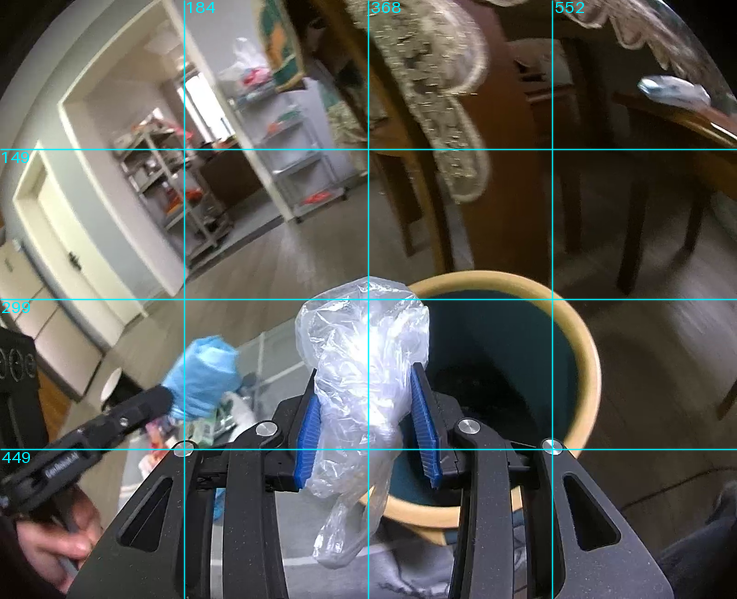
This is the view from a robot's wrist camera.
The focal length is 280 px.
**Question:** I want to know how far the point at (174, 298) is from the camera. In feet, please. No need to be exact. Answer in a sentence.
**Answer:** The range from the camera to the point at (174, 298) is 6 feet.

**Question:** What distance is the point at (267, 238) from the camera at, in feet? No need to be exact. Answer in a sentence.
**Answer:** The point at (267, 238) sits 5 feet from the camera.

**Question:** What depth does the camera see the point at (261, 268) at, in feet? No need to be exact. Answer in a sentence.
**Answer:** Relative to the camera, the point at (261, 268) sits at a depth of 4 feet.

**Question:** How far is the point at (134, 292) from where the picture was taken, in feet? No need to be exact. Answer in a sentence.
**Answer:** The estimated depth of the point at (134, 292) from the camera is 6 feet.

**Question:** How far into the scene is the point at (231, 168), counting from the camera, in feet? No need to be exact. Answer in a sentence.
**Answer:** Looking through the camera, the point at (231, 168) is about 10 feet away.

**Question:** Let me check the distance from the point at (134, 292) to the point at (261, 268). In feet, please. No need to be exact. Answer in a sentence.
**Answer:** The point at (261, 268) lies at a distance from the point at (134, 292) of about 5 feet.

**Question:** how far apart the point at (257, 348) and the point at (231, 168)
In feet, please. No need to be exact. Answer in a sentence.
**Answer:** Going straight from the point at (257, 348) to the point at (231, 168) covers 11 feet.

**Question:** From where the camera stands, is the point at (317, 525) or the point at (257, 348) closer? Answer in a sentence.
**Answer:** Of the two, the point at (317, 525) and the point at (257, 348), the one nearest the camera is the point at (317, 525).

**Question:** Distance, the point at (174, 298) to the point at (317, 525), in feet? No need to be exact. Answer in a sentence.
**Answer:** Taking depth into account, the point at (174, 298) and the point at (317, 525) are 7 feet apart.

